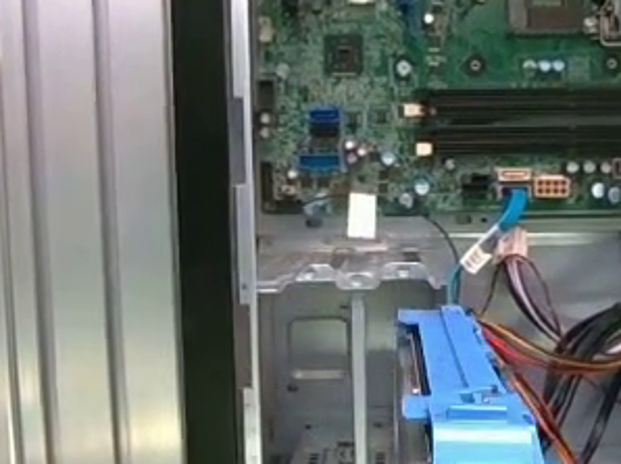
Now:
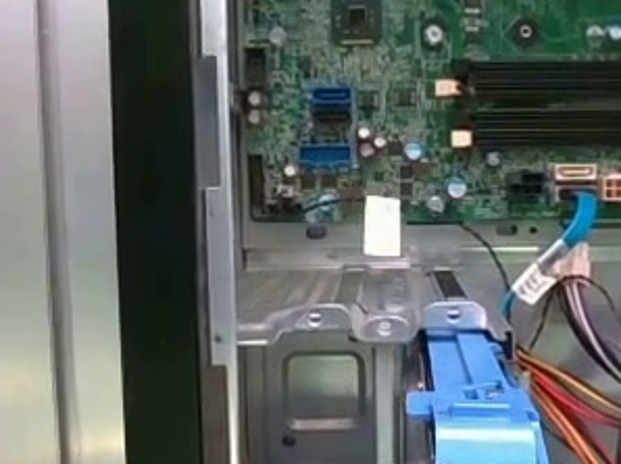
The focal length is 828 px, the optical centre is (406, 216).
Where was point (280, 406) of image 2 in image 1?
[285, 360]
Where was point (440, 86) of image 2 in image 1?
[408, 108]
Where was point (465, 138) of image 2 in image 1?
[427, 148]
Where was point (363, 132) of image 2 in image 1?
[349, 144]
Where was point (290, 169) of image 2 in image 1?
[292, 173]
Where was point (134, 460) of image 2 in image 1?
[189, 367]
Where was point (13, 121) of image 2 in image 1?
[75, 136]
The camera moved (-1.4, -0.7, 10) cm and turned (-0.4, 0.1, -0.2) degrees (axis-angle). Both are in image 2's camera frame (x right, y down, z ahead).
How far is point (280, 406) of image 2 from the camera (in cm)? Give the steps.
Same point in image 1: (285, 360)
Lens distortion: small
With the camera's turn undone = (285, 360) rotated by (0.4, -0.1, 0.2) degrees = (283, 354)
Shift in y = 354 − 406 = -52 px
Pixels from centre = 354 − 216 = 138 px
Depth = (focal length × move down − pixels from centre × move ahead) / shift = (828 × (-0.7) − 138 × 10) / (-52) = (-579.6 − 1380) / (-52) = -1959.6 / (-52) = 37.7 cm
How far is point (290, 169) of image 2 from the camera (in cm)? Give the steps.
Same point in image 1: (292, 173)
Lens distortion: small
With the camera's turn undone = (292, 173) rotated by (0.4, -0.1, 0.2) degrees = (291, 167)
Shift in y = 167 − 169 = -2 px, too small to triangulate
Depth ≈ 34.6 cm
